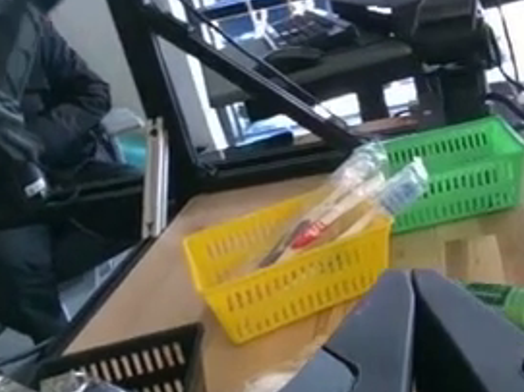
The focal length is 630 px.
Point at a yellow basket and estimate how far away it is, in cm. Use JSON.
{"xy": [271, 298], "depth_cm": 45.1}
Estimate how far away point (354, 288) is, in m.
0.477
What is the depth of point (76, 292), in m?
1.553
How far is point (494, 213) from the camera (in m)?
0.563
